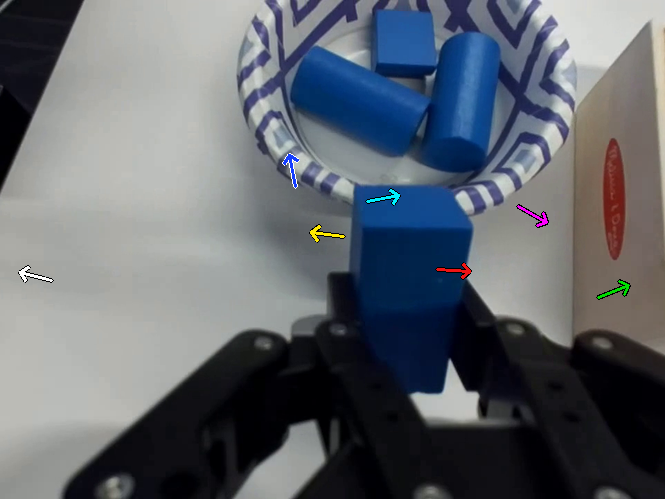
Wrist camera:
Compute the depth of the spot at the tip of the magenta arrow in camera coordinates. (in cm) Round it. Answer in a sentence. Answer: From the viewpoint of this photo, the spot at the tip of the magenta arrow is 25 cm away.
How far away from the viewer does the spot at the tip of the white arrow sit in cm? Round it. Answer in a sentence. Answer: The photo places the spot at the tip of the white arrow at a depth of 23 cm.
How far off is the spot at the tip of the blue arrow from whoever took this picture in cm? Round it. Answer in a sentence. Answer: The distance between the lens and the spot at the tip of the blue arrow is 21 cm.
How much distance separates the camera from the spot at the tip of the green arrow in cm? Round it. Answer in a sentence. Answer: The spot at the tip of the green arrow is at a depth of 20 cm.
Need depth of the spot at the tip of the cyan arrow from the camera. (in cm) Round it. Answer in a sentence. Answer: Measured from the camera, the spot at the tip of the cyan arrow is 16 cm away.
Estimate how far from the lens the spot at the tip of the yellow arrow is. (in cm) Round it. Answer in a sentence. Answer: The photo places the spot at the tip of the yellow arrow at a depth of 24 cm.
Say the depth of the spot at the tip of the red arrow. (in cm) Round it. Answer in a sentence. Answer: Relative to the camera, the spot at the tip of the red arrow sits at a depth of 24 cm.
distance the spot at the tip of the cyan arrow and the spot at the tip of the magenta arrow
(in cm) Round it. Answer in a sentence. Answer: The spot at the tip of the cyan arrow and the spot at the tip of the magenta arrow are 12 cm apart.
